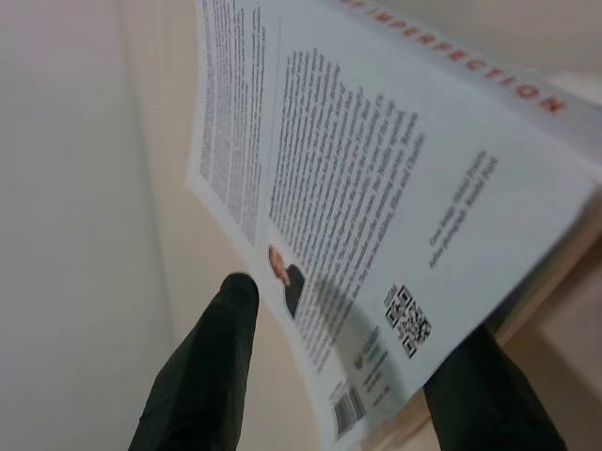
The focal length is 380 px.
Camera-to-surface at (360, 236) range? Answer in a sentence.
By my estimate, the surface at (360, 236) is 10.1 cm from the camera.
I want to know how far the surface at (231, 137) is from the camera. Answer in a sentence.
The distance between the camera and the surface at (231, 137) comes out to 20.9 cm.
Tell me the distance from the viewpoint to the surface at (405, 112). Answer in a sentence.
Relative to the camera, the surface at (405, 112) sits at a depth of 8.4 cm.
